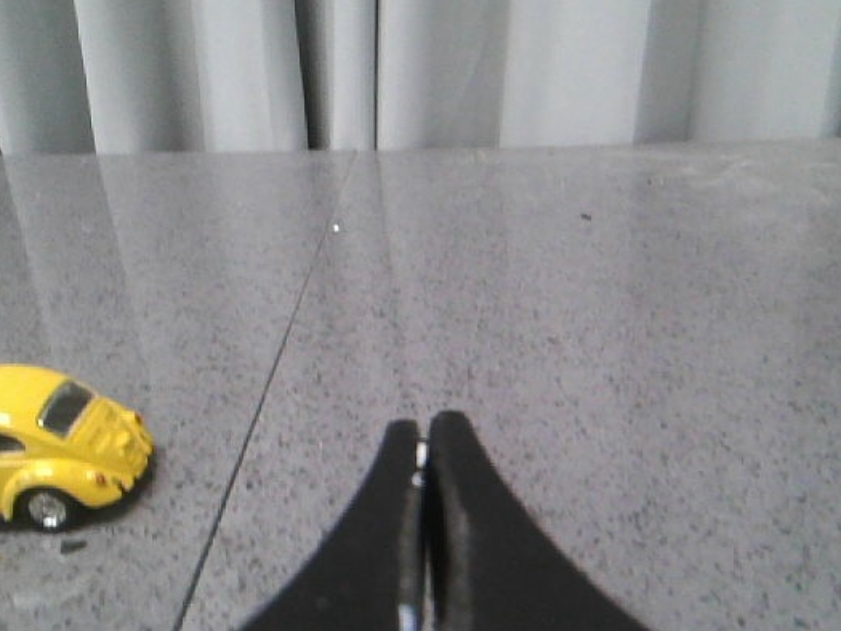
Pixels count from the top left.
- fingertips to the beetle at column 18, row 444: 7.1 inches
